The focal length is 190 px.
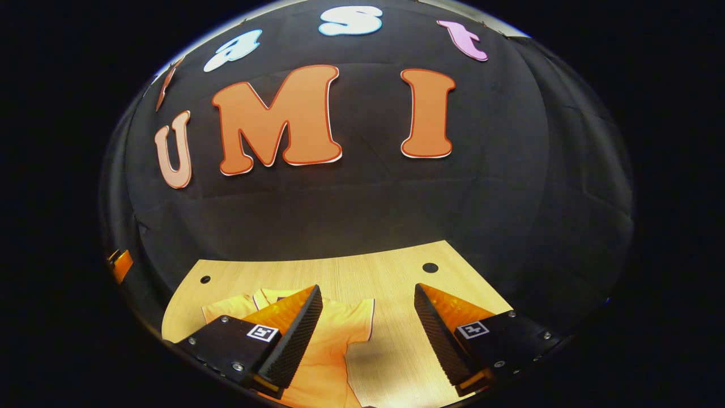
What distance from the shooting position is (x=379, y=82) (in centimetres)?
36.8

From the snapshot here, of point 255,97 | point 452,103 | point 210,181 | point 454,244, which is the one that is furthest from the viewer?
point 454,244

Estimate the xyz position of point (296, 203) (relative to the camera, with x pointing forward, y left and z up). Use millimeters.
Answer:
(533, 206, 19)

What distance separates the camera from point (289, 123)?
1.323ft

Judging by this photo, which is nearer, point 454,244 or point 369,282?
point 369,282

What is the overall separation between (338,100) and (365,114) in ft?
0.277

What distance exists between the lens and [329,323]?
1.183ft

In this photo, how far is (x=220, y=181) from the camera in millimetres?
461

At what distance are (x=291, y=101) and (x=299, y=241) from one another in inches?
20.14

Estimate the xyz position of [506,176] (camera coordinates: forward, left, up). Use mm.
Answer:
(530, -552, 140)

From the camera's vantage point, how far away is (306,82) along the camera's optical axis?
34.6 centimetres

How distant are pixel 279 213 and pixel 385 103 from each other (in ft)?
1.606

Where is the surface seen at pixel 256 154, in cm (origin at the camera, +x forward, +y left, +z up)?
(43.3, 30.3, 17.5)

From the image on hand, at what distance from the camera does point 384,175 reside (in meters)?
0.516

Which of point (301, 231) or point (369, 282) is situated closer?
point (369, 282)

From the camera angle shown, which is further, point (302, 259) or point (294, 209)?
point (302, 259)

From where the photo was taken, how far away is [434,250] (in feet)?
2.072

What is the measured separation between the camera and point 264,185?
1.605 feet

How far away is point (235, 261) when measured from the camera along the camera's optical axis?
0.625 m

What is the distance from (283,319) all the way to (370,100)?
51.1cm

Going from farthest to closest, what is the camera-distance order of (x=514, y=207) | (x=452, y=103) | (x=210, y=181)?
(x=514, y=207)
(x=210, y=181)
(x=452, y=103)

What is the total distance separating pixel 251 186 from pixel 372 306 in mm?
528

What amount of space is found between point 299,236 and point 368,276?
27.9 cm
